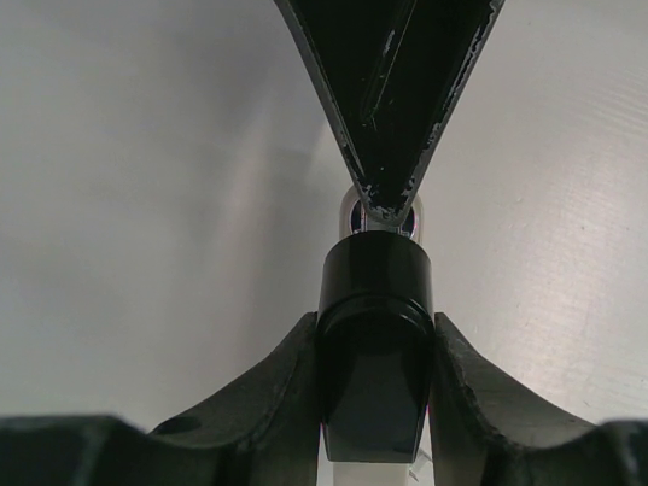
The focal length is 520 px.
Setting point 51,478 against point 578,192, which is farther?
point 578,192

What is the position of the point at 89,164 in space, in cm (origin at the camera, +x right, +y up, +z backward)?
(-10.8, 3.6, -25.8)

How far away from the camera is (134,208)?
10.17 inches

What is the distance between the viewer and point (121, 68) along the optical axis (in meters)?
0.260

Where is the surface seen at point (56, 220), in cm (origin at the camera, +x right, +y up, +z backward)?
(-12.3, 1.0, -25.6)

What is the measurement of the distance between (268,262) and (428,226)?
0.273ft

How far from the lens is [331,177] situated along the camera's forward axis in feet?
0.866

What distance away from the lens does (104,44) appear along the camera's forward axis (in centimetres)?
26.0

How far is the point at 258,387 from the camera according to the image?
0.091 metres

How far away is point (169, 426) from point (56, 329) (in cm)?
20.6

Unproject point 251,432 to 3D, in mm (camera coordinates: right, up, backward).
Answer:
(-9, -25, -69)

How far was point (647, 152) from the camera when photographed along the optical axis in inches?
10.78

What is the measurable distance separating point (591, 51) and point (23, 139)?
290mm

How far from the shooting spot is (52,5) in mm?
259

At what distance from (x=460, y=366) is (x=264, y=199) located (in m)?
0.179

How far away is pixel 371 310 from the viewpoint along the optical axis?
0.110 metres

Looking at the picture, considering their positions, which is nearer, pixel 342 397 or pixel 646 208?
pixel 342 397

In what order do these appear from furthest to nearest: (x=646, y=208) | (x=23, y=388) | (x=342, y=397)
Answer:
(x=646, y=208) > (x=23, y=388) > (x=342, y=397)

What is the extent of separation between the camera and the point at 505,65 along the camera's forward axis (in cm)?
27.1

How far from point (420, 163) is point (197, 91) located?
0.484 feet

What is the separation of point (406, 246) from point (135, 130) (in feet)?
0.580

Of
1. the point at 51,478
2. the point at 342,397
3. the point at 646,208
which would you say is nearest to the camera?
the point at 51,478

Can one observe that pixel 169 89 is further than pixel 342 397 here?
Yes
